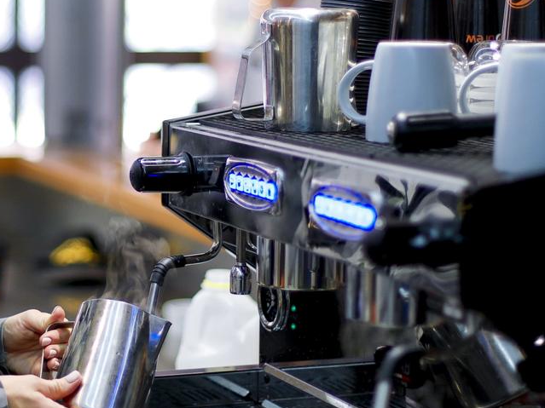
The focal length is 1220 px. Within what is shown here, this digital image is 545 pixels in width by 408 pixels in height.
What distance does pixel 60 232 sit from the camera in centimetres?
373

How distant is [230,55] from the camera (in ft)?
17.9

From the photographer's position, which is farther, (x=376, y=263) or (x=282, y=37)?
(x=282, y=37)

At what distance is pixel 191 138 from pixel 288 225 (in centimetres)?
23

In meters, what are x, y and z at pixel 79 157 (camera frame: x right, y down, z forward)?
(-0.68, -0.17, 4.30)

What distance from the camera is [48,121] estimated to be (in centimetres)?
555

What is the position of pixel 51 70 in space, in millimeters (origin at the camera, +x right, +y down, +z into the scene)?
(-1022, -621, 5591)

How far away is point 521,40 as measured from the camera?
1.26 metres

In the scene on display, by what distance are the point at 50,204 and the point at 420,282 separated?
9.87ft

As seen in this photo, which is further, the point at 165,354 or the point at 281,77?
the point at 165,354

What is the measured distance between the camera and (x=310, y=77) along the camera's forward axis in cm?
120

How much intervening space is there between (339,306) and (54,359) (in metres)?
0.34

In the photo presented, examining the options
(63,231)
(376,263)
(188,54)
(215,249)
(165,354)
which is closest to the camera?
(376,263)

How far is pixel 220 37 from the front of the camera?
5.83 metres

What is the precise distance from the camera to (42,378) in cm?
124

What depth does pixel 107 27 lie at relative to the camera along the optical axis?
554cm

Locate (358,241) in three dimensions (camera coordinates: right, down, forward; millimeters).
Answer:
(69, 30, 989)

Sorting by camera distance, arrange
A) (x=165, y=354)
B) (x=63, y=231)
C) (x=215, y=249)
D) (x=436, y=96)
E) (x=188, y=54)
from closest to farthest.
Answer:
(x=436, y=96), (x=215, y=249), (x=165, y=354), (x=63, y=231), (x=188, y=54)

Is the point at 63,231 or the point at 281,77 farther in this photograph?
the point at 63,231

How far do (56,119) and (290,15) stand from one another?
442 centimetres

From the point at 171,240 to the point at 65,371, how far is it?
1.67 m

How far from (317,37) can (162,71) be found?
5856 mm

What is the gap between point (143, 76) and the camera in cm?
696
